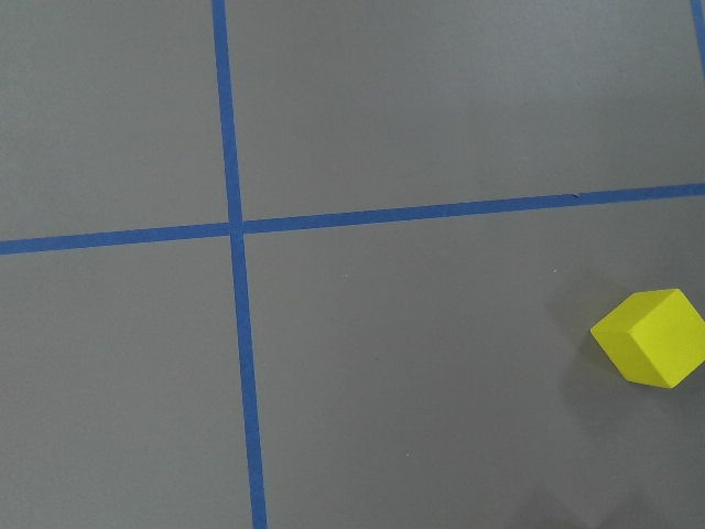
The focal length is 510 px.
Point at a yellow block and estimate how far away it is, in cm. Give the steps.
Position in the image: (652, 336)
Edge pixels: (618, 367), (695, 308)
Size in the image = √((695 − 618)² + (367 − 308)²) = 97 px
Actual size ≈ 6.8 cm
Depth = focal length × actual size ÷ size in the image = 510 × 6.8 ÷ 97 = 35.8 cm
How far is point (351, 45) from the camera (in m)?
0.404
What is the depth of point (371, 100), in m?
0.401
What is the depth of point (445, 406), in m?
0.382
